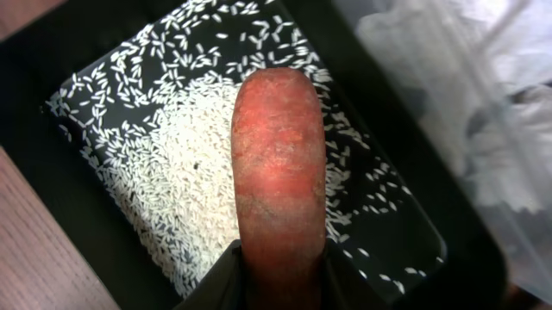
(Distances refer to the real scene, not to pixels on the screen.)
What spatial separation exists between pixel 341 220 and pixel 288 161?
12.8 centimetres

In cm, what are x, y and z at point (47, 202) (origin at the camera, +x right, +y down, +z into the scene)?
(-12.2, 2.5, 14.6)

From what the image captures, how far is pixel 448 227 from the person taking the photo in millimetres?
184

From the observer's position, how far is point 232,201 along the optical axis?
0.604ft

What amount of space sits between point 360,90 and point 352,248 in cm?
10.6

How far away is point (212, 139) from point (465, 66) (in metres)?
0.160

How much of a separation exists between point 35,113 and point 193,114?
97mm

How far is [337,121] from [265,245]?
0.130m

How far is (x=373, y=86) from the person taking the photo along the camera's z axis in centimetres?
17.5

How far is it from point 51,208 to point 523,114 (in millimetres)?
266

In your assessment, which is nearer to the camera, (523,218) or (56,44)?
(56,44)

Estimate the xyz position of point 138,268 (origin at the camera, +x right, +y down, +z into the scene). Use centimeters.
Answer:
(-8.8, 7.1, 17.5)

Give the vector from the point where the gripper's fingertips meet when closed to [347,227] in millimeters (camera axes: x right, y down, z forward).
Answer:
(48, 16, 95)

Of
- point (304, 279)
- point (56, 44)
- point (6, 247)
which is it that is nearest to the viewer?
point (304, 279)

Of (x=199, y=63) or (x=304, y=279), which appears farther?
(x=199, y=63)

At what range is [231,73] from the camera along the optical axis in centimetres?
18.7

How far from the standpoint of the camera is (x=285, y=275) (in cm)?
7.8

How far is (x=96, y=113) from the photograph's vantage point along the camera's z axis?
0.183 meters

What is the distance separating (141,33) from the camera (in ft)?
0.607

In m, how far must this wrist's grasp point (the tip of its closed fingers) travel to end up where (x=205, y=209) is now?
0.102

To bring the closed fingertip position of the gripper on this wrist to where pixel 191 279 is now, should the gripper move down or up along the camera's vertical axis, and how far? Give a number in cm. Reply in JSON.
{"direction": "down", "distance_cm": 4.9}

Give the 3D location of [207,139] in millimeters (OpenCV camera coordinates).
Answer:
(-47, -11, 186)

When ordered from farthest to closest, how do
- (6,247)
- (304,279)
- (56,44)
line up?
(6,247) > (56,44) > (304,279)

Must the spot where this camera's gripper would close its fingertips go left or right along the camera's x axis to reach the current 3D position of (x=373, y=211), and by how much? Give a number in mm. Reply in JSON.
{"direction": "right", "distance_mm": 66}

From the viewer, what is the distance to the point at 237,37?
188mm

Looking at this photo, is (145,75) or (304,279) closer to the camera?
(304,279)

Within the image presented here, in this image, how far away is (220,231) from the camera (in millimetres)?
185
